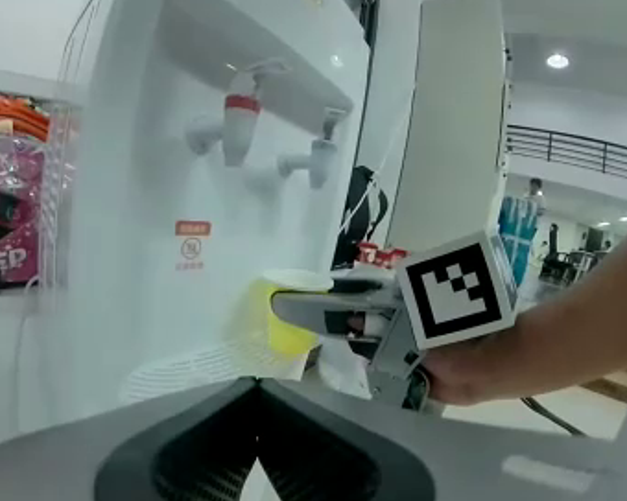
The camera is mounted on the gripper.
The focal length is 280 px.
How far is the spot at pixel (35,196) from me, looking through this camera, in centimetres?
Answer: 28.5 centimetres.
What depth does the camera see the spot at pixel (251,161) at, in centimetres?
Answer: 24.0 centimetres.
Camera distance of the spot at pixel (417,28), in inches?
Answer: 46.8 inches.
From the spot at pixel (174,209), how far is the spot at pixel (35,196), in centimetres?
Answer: 32.8 centimetres.
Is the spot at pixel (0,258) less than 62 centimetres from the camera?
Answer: Yep.
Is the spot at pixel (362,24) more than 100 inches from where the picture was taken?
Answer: Nope.
